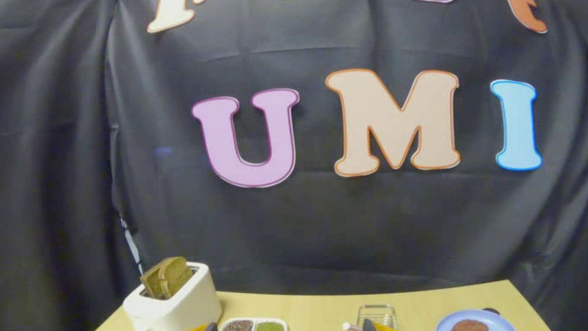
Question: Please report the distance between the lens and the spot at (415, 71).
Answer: Approx. 0.67 m.

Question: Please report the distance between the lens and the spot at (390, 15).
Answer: Approx. 0.65 m.

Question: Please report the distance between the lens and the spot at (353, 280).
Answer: Approx. 0.78 m.

